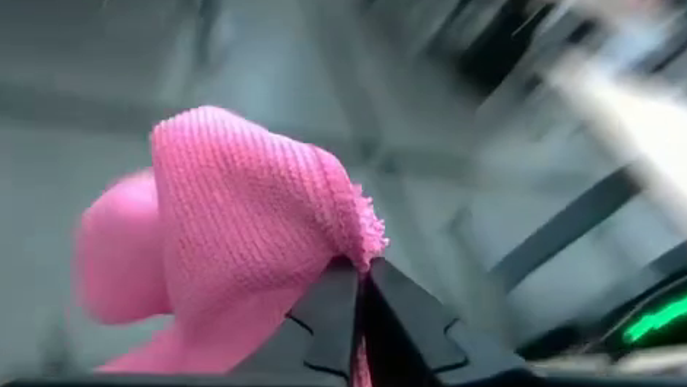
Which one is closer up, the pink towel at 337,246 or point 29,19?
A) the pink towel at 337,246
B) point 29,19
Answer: A
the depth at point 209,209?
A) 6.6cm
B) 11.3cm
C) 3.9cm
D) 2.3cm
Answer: B
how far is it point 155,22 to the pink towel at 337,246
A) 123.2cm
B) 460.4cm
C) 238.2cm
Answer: C
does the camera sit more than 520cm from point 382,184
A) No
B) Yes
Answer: A
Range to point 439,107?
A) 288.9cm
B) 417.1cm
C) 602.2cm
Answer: A
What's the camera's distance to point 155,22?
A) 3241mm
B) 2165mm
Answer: B
